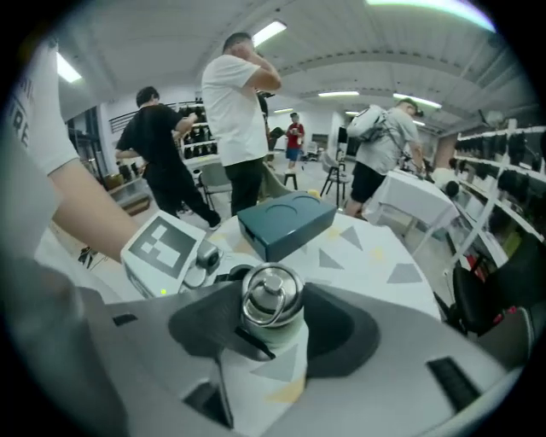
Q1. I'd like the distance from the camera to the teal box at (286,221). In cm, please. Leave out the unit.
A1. 29.4

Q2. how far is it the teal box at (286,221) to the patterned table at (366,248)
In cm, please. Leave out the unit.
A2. 23.7

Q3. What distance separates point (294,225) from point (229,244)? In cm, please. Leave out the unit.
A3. 18.1

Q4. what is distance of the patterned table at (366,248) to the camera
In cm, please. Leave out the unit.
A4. 30.4

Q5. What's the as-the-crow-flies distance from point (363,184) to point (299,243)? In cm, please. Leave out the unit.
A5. 119.8

